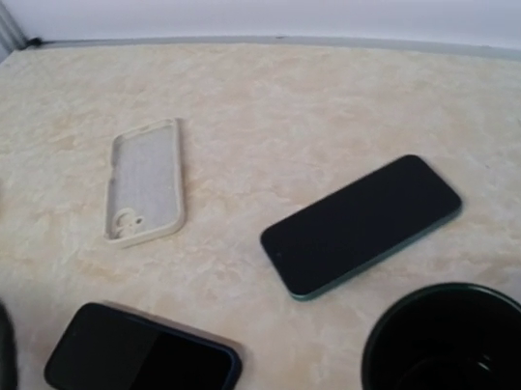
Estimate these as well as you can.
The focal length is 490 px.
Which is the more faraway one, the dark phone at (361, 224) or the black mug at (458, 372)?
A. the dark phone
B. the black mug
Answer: A. the dark phone
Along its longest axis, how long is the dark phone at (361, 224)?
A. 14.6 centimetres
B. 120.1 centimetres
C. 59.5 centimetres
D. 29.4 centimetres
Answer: A. 14.6 centimetres
